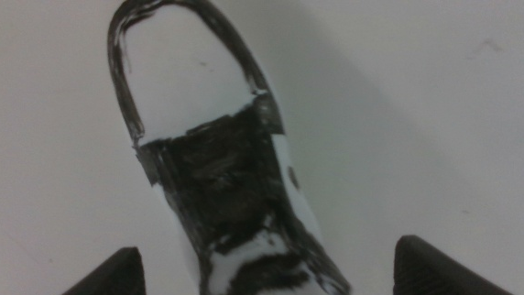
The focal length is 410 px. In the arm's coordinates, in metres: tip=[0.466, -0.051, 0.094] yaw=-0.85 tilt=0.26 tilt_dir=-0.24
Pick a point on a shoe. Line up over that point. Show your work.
Shoe: pixel (269, 255)
Spot straight below the gripper: (275, 273)
Gap right in the picture ≈ -0.002 m
Gap up in the picture ≈ 0.006 m
Picture right, in the arm's axes = (cos(yaw), sin(yaw)) = (cos(-0.85), sin(-0.85)) = (0.660, -0.751)
Picture up, in the arm's axes = (-sin(yaw), cos(yaw)) = (0.751, 0.660)
Move = gap right * picture right + gap up * picture up = -0.002 * (0.660, -0.751) + 0.006 * (0.751, 0.660) = (0.003, 0.005) m
Target = tip + move = (0.466, -0.051) + (0.003, 0.005) = (0.469, -0.046) m
Distance to move = sqrt(0.003^2 + 0.005^2) = 0.006 m
Lined up before moving (within 0.02 m)? 0.006 < 0.02, so yes
